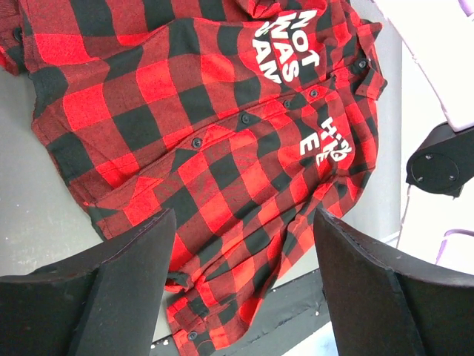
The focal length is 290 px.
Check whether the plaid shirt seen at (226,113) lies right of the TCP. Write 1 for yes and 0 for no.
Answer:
0
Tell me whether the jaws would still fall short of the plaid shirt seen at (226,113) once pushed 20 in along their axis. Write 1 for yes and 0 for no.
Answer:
0
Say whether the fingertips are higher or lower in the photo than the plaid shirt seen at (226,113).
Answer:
lower
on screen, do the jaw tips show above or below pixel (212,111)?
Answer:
below
